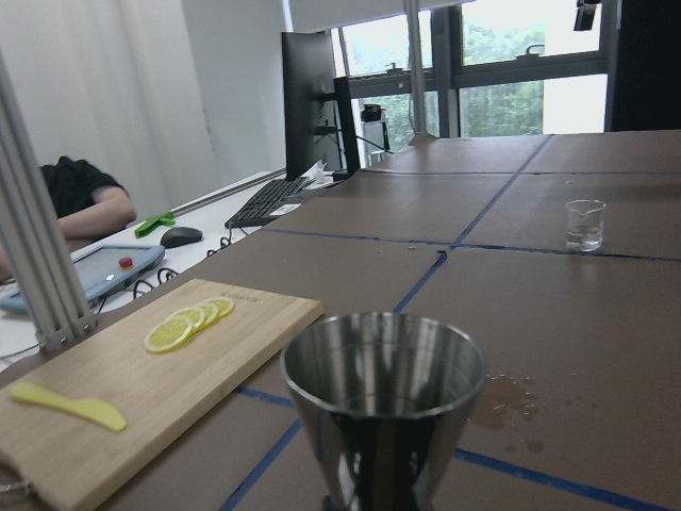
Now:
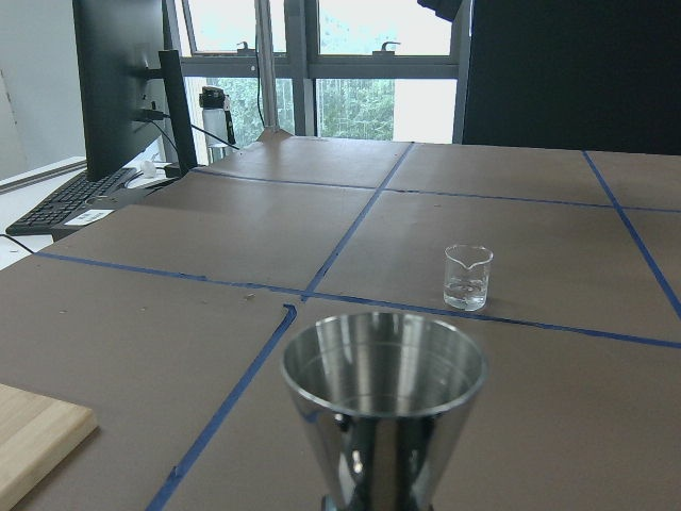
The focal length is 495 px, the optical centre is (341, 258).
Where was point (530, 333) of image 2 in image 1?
[638, 264]
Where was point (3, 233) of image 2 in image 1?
[223, 227]
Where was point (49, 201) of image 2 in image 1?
[250, 203]
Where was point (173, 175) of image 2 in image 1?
[340, 179]
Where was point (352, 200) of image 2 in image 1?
[492, 183]
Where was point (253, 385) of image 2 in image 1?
[418, 294]
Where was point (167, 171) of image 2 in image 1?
[334, 177]
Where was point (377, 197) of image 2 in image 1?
[514, 179]
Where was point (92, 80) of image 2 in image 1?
[290, 105]
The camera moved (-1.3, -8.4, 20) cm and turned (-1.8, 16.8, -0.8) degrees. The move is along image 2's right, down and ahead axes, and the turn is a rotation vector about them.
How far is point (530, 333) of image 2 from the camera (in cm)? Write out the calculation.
Match in image 1: (638, 264)
Lens distortion: small
With the camera's turn undone = (638, 264) rotated by (1.8, -16.8, 0.8) degrees = (466, 251)
Disparity in y = 251 - 333 = -82 px
Pixels from centre = 251 - 258 = -7 px
Depth = (focal length * move down - pixels from centre * move ahead) / disparity = (495 * (-8.4) - (-7) * 20) / (-82) = (-4158 - (-140)) / (-82) = -4018 / (-82) = 49.0 cm
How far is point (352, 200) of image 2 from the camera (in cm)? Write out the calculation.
Match in image 1: (492, 183)
Lens distortion: small
With the camera's turn undone = (492, 183) rotated by (1.8, -16.8, 0.8) degrees = (344, 172)
Disparity in y = 172 - 200 = -28 px
Pixels from centre = 172 - 258 = -86 px
Depth = (focal length * move down - pixels from centre * move ahead) / disparity = (495 * (-8.4) - (-86) * 20) / (-28) = (-4158 - (-1720)) / (-28) = -2438 / (-28) = 87.1 cm
